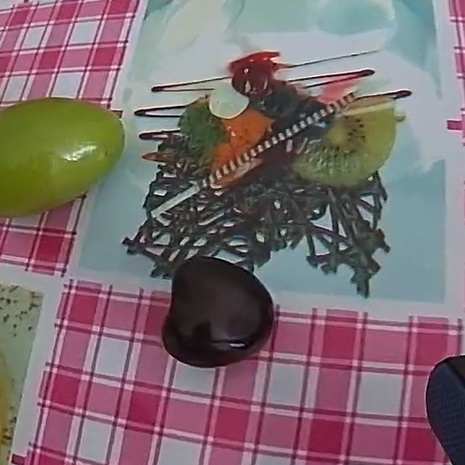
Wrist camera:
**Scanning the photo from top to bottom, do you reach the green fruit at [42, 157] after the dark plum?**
no

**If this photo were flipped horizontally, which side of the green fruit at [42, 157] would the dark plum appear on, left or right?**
left

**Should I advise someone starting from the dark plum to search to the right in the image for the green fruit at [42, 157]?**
no

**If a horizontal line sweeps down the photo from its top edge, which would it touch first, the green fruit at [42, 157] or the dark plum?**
the green fruit

